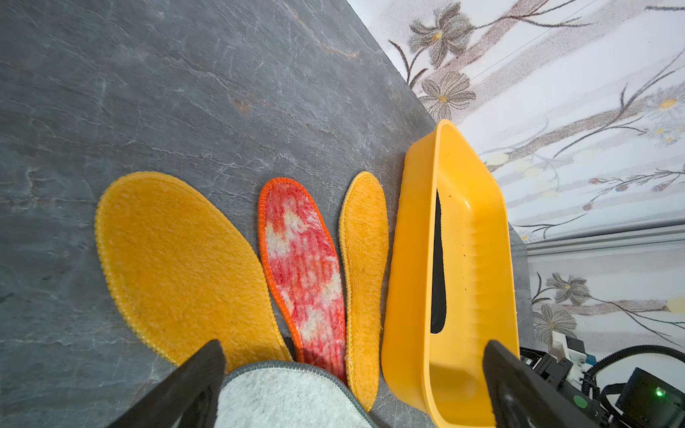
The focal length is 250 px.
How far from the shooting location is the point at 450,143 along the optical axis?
15.00 inches

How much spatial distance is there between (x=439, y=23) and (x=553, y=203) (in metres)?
0.541

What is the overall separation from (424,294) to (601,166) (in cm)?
58.7

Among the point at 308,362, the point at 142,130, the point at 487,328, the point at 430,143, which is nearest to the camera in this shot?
the point at 142,130

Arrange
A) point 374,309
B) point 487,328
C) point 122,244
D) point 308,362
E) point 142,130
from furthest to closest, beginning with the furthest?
point 487,328, point 374,309, point 308,362, point 142,130, point 122,244

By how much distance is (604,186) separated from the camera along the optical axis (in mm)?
554

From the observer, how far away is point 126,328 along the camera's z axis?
0.503ft

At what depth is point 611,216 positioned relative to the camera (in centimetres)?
62.3

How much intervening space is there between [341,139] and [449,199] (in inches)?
9.80

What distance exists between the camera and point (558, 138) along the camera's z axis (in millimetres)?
493

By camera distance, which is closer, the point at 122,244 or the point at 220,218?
the point at 122,244

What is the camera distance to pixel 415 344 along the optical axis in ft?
0.746

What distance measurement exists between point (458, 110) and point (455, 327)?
384 millimetres

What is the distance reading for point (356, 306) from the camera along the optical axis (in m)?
0.252

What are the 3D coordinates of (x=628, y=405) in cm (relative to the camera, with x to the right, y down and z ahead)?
(35.3, 22.2, 29.3)

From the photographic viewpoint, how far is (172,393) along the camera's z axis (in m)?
0.069

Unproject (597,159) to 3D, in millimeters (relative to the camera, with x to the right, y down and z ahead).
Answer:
(545, -110, 508)

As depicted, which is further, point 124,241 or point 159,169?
point 159,169

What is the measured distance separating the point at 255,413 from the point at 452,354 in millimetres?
295

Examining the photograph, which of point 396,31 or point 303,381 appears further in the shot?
point 396,31

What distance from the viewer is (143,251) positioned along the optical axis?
0.526 ft

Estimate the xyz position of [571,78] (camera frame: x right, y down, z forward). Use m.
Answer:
(0.390, -0.217, 0.404)

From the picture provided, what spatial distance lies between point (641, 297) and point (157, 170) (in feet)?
3.199
